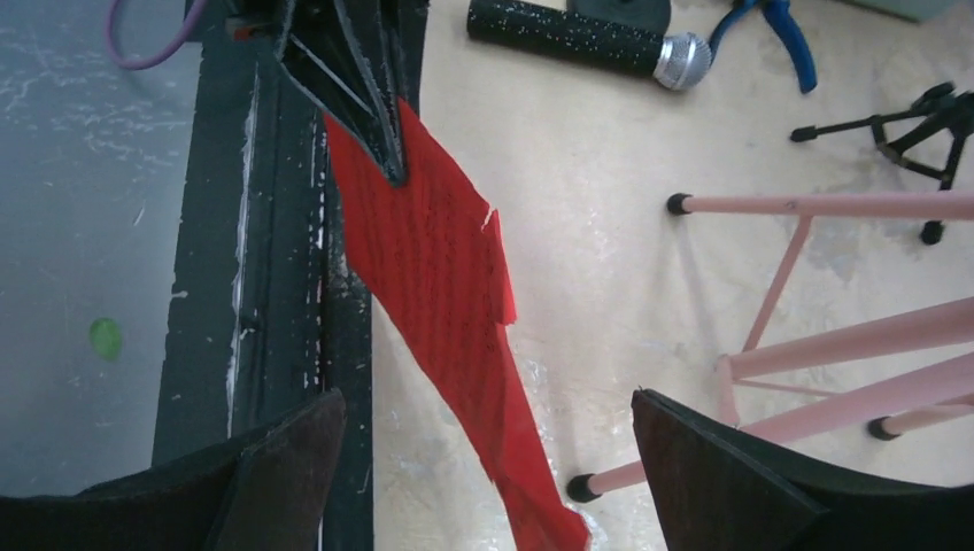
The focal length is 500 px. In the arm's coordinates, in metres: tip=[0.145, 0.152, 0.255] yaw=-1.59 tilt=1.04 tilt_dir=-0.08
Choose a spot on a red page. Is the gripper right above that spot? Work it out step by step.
Red page: pixel (424, 251)
Spot straight below the gripper: (453, 423)
Gap right in the picture ≈ -0.023 m
Gap up in the picture ≈ 0.080 m
Picture right, in the arm's axes = (cos(yaw), sin(yaw)) = (cos(-1.59), sin(-1.59)) = (-0.019, -1.000)
Picture up, in the arm's axes = (-sin(yaw), cos(yaw)) = (1.000, -0.019)
Move = gap right · picture right + gap up · picture up = -0.023 · (-0.019, -1.000) + 0.080 · (1.000, -0.019) = (0.080, 0.021) m
Goal = tip + move = (0.145, 0.152) + (0.080, 0.021) = (0.225, 0.173) m
Distance to move = √(0.080² + 0.021²) = 0.083 m
Lined up (within 0.02 m)? 0.083 ≥ 0.02, so no
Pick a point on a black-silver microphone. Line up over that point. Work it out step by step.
Black-silver microphone: pixel (556, 33)
Spot straight below the gripper: (453, 423)
Gap right in the picture ≈ 0.087 m
Gap up in the picture ≈ 0.349 m
Picture right, in the arm's axes = (cos(yaw), sin(yaw)) = (cos(-1.59), sin(-1.59)) = (-0.019, -1.000)
Picture up, in the arm's axes = (-sin(yaw), cos(yaw)) = (1.000, -0.019)
Move = gap right · picture right + gap up · picture up = 0.087 · (-0.019, -1.000) + 0.349 · (1.000, -0.019) = (0.347, -0.094) m
Goal = tip + move = (0.145, 0.152) + (0.347, -0.094) = (0.492, 0.058) m
Distance to move = √(0.347² + (-0.094)²) = 0.360 m
Lined up before the move (within 0.02 m)? 0.360 ≥ 0.02, so no
